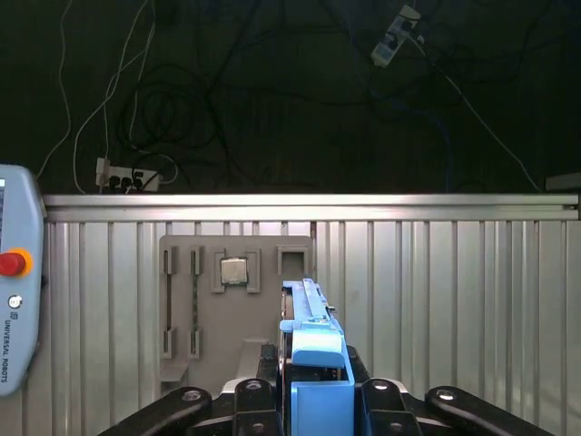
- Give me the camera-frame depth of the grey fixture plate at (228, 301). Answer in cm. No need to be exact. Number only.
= 48
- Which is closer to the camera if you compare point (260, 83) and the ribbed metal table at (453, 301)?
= ribbed metal table at (453, 301)
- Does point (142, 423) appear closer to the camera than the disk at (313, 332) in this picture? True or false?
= true
